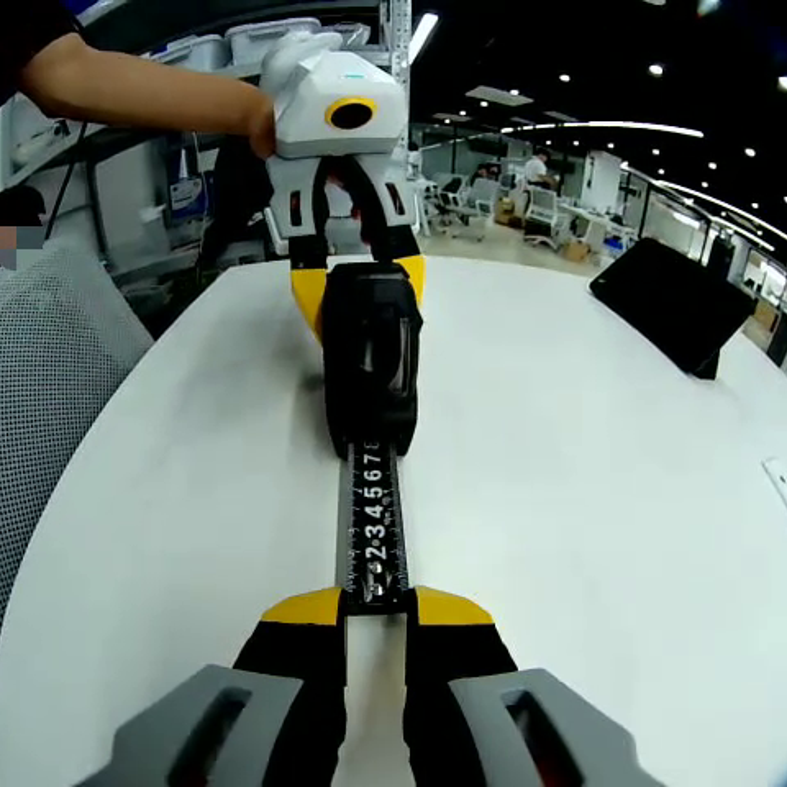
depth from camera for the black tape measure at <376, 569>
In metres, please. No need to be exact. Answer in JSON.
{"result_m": 0.12}
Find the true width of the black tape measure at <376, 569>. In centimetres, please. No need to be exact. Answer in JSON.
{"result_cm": 2}
